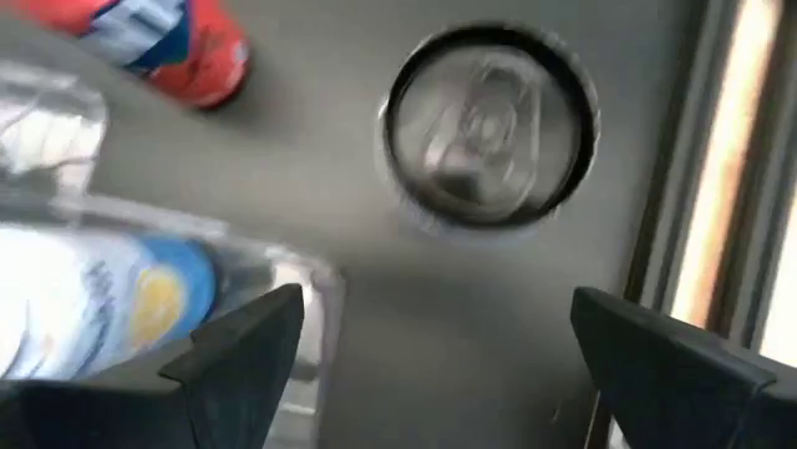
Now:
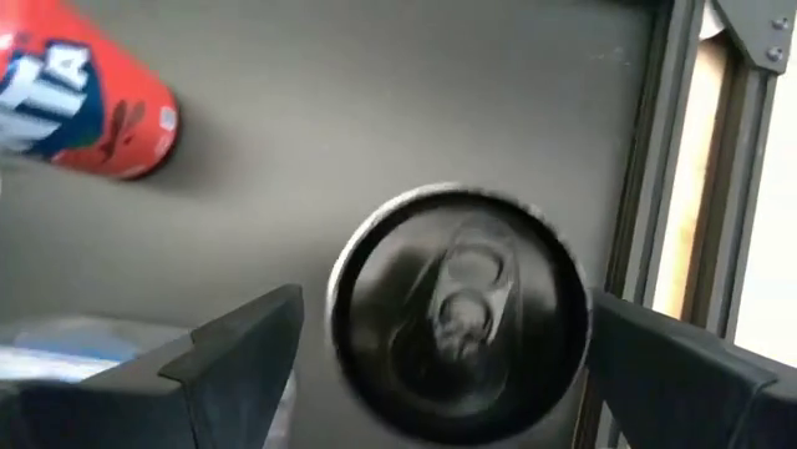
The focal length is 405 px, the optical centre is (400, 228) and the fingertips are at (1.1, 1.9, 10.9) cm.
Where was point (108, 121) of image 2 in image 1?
[195, 44]
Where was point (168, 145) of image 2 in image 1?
[238, 79]
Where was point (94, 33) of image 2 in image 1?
out of view
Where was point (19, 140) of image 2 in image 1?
[130, 49]
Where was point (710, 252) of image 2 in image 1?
[754, 187]
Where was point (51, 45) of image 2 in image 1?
out of view
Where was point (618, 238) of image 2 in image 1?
[659, 169]
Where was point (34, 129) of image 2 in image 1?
[142, 38]
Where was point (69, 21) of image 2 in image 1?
out of view
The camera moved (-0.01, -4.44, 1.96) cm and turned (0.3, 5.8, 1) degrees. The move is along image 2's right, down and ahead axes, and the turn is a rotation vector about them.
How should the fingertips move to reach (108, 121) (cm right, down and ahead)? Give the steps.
In image 1: (195, 44)
Lens distortion: small
Corrected for the turn = (195, 44) rotated by (-0.3, -5.8, -1) degrees = (138, 40)
Parallax in y = 40 - 121 = -81 px
Pixels from centre = 40 - 228 = -188 px
Depth = (focal length * move down - pixels from centre * move ahead) / parallax = (405 * (-4.44) - (-188) * 1.96) / (-81) = (-1798.2 - (-368.48)) / (-81) = -1429.72 / (-81) = 17.7 cm
Right of the camera = (x - centre x) * depth / focal length = (108 - 400) * 17.7 / 405 = -12.8 cm
Down from the camera = (y - centre y) * depth / focal length = (121 - 228) * 17.7 / 405 = -4.7 cm
Offset = (right, down, depth) - fingertips = (-12.8, -4.7, 17.7) - (1.1, 1.9, 10.9) = (-13.9, -6.6, 6.8) cm
Would the fingertips close on that exact spot? no
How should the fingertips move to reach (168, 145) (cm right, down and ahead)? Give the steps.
In image 1: (238, 79)
Lens distortion: small
Corrected for the turn = (238, 79) rotated by (-0.3, -5.8, -1) degrees = (186, 78)
Parallax in y = 78 - 145 = -67 px
Pixels from centre = 78 - 228 = -150 px
Depth = (focal length * move down - pixels from centre * move ahead) / parallax = (405 * (-4.44) - (-150) * 1.96) / (-67) = (-1798.2 - (-294)) / (-67) = -1504.2 / (-67) = 22.5 cm
Right of the camera = (x - centre x) * depth / focal length = (168 - 400) * 22.5 / 405 = -12.9 cm
Down from the camera = (y - centre y) * depth / focal length = (145 - 228) * 22.5 / 405 = -4.6 cm
Offset = (right, down, depth) - fingertips = (-12.9, -4.6, 22.5) - (1.1, 1.9, 10.9) = (-14.0, -6.5, 11.6) cm
Would the fingertips close on that exact spot? no
